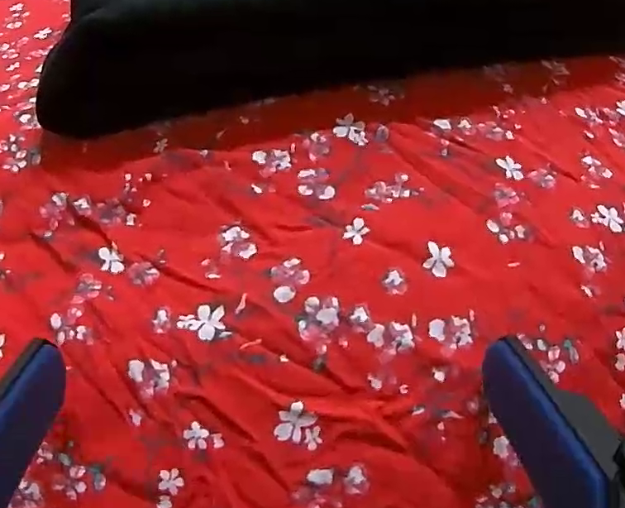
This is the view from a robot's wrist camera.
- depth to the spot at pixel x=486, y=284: 13.4 centimetres
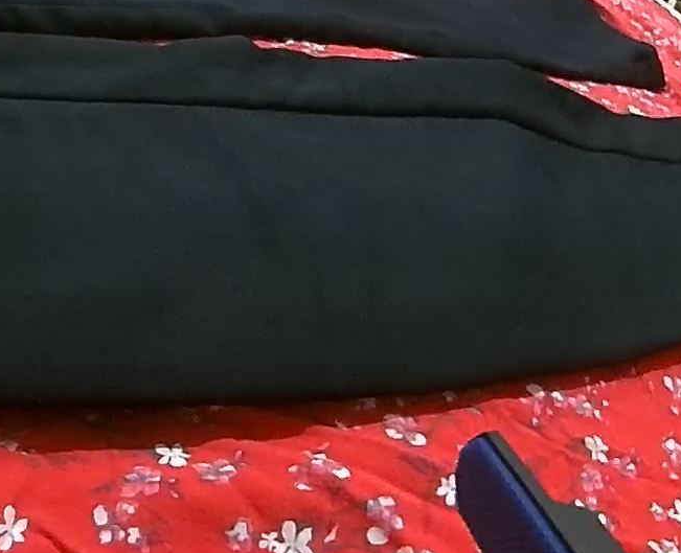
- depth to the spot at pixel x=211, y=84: 25.8 centimetres
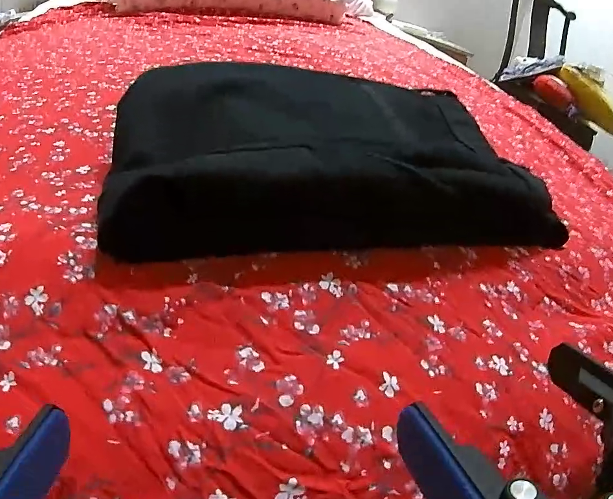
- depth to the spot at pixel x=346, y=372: 14.9 centimetres
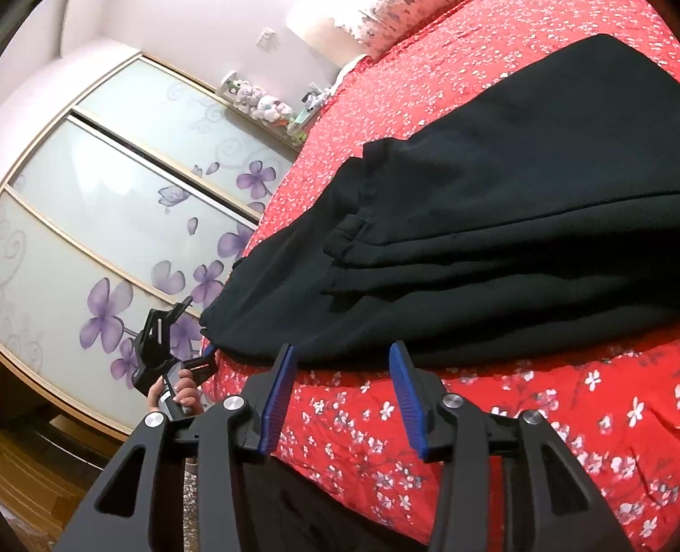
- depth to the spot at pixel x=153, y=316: 34.8 centimetres
